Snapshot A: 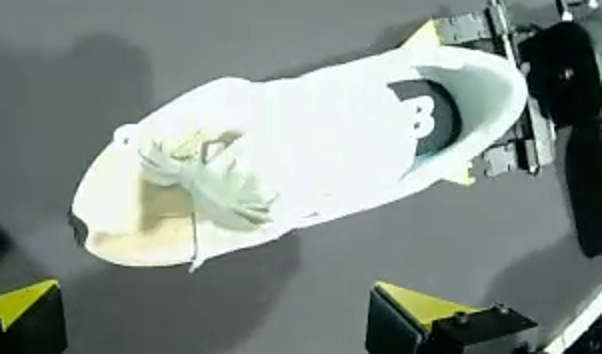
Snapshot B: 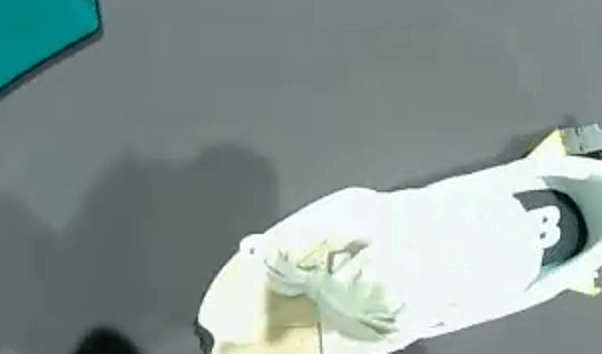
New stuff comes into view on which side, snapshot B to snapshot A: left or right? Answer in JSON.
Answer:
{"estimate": "right"}
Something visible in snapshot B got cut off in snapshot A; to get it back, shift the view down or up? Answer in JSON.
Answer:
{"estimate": "up"}
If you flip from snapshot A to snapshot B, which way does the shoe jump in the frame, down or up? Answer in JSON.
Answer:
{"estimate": "down"}
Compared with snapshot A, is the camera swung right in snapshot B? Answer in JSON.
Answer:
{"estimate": "no"}
